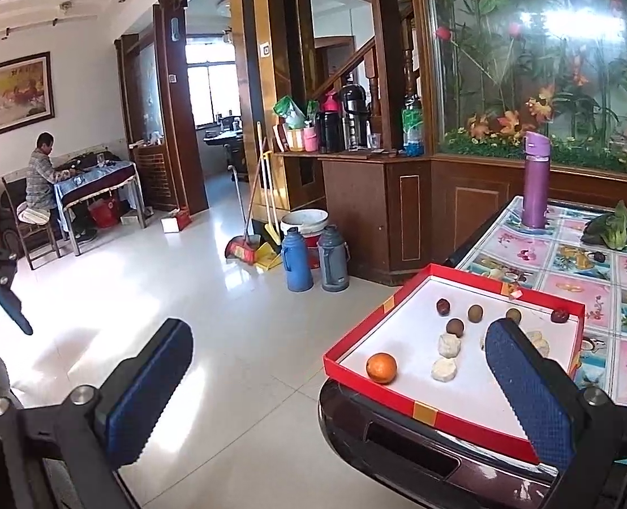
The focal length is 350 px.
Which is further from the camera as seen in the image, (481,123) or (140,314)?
(140,314)

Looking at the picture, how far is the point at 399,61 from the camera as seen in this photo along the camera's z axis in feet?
5.37

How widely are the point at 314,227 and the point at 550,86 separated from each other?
1486mm

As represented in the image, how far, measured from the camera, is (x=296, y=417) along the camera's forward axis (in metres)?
1.19

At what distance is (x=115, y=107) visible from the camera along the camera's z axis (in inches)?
160.17

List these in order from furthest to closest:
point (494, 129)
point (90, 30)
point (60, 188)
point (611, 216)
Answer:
point (90, 30) → point (60, 188) → point (494, 129) → point (611, 216)

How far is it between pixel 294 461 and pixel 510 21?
6.573 feet

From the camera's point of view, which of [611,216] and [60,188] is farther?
[60,188]

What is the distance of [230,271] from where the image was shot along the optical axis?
2.35m

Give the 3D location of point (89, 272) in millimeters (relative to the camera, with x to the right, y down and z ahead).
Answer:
(-1923, 199, 2546)

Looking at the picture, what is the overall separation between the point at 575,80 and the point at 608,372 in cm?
143.6

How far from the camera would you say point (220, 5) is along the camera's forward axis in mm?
3845

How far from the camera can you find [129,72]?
150.68 inches

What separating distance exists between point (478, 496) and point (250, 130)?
7.940ft

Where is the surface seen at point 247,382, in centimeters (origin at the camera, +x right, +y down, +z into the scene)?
(-28.5, 54.2, 139.2)

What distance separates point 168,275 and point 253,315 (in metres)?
0.94

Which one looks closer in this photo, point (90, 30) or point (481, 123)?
point (481, 123)

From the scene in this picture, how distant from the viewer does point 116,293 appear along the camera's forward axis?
218.8 cm

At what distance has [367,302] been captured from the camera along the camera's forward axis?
183.8 centimetres

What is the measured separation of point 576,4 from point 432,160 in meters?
1.11

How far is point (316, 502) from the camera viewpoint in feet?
2.83

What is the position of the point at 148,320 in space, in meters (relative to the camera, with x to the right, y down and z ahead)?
(-0.972, 0.402, 1.868)

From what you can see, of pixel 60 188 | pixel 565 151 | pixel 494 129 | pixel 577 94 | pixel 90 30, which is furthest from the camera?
pixel 90 30
